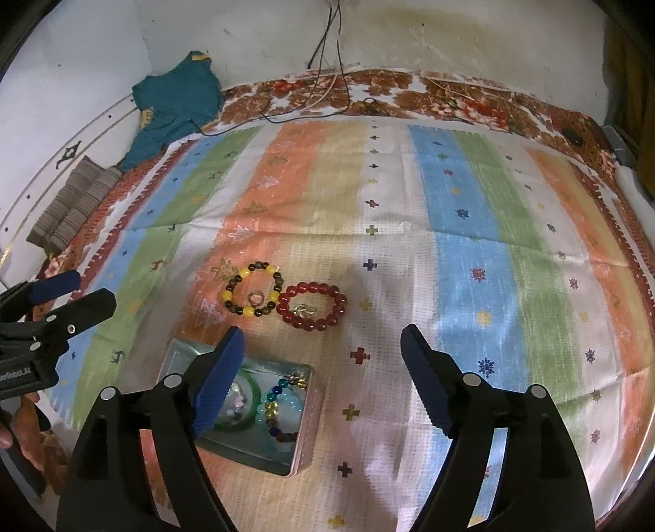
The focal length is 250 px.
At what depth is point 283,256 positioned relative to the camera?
327 millimetres

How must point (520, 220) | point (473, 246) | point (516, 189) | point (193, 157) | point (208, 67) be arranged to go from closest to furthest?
point (473, 246) → point (520, 220) → point (516, 189) → point (193, 157) → point (208, 67)

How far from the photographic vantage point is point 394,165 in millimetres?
424

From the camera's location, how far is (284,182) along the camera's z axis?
425 mm

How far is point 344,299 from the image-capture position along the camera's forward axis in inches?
10.97

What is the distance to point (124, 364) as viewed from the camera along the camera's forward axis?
24.0 cm

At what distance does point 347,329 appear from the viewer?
0.848ft

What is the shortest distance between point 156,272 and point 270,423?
28.9 centimetres

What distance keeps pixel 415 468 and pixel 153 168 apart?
86.8cm

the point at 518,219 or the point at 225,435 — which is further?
the point at 518,219

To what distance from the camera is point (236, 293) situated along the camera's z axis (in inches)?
11.88

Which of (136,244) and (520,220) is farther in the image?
(136,244)

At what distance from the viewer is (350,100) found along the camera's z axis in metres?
0.639

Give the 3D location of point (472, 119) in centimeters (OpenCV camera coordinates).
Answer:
(42.9, -43.6, 55.4)

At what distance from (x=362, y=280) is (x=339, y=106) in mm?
584

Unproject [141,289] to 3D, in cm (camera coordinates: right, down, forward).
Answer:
(-29.0, 3.4, 31.6)

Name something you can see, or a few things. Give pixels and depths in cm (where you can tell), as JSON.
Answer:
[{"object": "striped cloth", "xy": [471, 254], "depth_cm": 29.1}, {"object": "multicoloured bead bracelet", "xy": [282, 409]}]

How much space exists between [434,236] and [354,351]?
18.4cm
